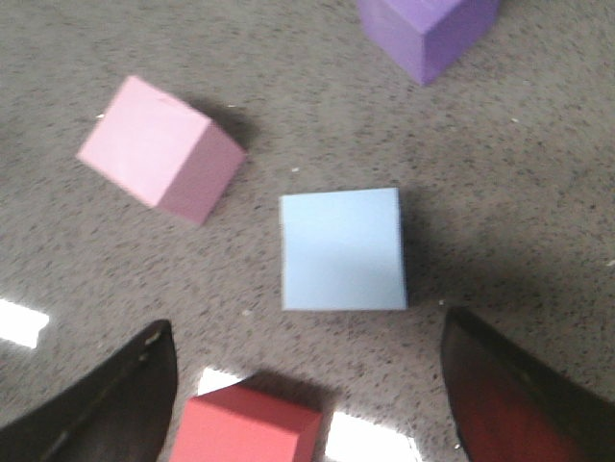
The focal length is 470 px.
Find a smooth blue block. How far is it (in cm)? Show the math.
Location: (342, 236)
Edges: (283, 253), (401, 248)
Apparent size = sqrt((401 - 283)^2 + (253 - 248)^2) = 118 px
Actual size ≈ 5.8 cm
Depth = focal length * actual size / apparent size = 470 * 5.8 / 118 = 23.1 cm
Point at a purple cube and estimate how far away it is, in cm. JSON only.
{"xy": [424, 34], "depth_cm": 24.7}
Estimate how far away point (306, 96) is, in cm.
32.1
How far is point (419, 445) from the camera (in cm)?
26.4
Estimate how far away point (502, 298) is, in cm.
27.0
